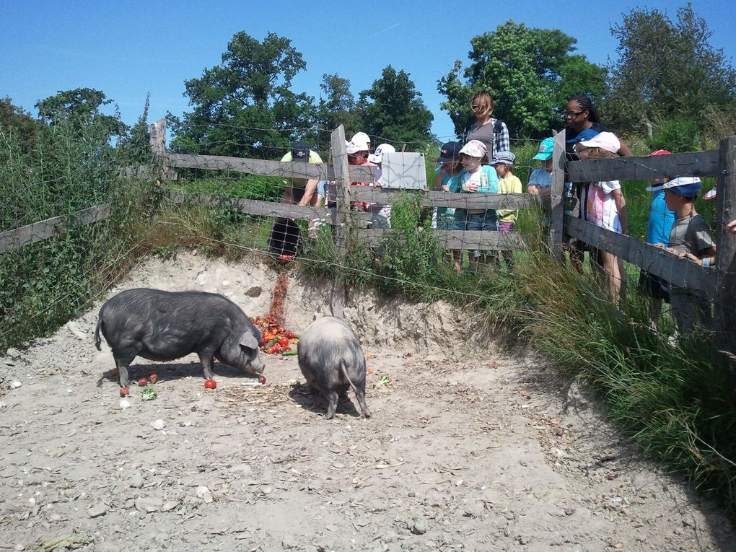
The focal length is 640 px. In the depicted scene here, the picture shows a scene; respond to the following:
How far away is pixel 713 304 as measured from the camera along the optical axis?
3730 mm

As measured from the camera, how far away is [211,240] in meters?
8.12

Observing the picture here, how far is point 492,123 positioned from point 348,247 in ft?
6.93

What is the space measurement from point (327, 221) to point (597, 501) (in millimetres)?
4608

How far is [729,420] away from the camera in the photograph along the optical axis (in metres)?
3.46

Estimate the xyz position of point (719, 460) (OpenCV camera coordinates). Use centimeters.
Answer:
(186, 97, 340)

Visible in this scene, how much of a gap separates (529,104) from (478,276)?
24501 millimetres

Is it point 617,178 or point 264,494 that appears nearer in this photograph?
point 264,494

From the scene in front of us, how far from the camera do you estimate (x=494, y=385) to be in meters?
5.62

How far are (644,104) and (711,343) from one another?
22.7 meters

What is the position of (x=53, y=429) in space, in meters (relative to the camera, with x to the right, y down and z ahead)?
(-2.47, 1.21, 5.06)

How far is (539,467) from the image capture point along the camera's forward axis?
4.15 meters

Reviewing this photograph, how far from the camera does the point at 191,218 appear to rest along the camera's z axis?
8211 mm

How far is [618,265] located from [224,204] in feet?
15.9

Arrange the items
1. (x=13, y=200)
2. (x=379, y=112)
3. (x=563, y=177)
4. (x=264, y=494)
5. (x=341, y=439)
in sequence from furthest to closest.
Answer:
(x=379, y=112) > (x=13, y=200) > (x=563, y=177) > (x=341, y=439) > (x=264, y=494)

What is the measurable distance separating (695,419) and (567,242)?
106 inches

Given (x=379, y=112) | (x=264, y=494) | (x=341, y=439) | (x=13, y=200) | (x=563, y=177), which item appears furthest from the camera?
(x=379, y=112)

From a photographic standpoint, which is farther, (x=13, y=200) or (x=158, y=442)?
(x=13, y=200)

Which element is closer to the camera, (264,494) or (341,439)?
(264,494)

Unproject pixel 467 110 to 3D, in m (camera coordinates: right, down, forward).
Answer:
(4.37, -7.23, 28.19)

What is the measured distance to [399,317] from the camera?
23.2ft

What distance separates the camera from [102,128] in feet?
26.8

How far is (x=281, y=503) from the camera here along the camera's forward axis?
3.95 m
